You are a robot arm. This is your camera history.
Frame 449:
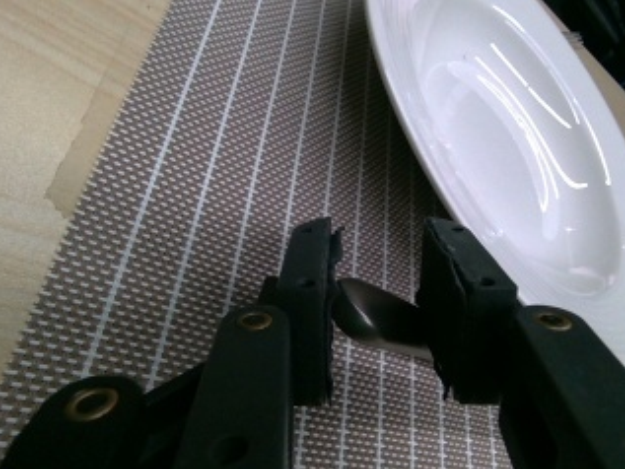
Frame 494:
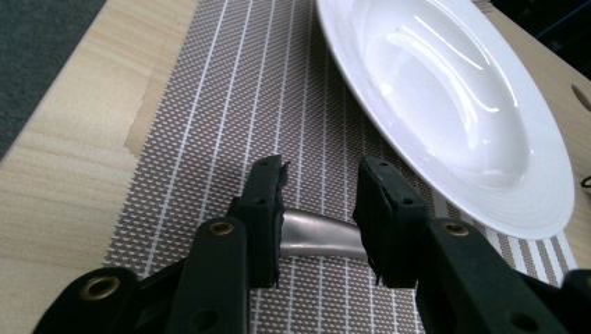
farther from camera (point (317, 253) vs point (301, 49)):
point (301, 49)
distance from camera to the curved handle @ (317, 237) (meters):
0.10
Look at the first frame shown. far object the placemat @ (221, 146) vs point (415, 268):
point (415, 268)
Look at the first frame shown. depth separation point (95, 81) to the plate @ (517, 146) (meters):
0.11
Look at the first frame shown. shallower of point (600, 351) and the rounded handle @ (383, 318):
point (600, 351)
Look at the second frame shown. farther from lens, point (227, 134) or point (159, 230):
point (227, 134)
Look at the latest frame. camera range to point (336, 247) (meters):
0.10
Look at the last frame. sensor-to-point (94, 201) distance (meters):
0.09
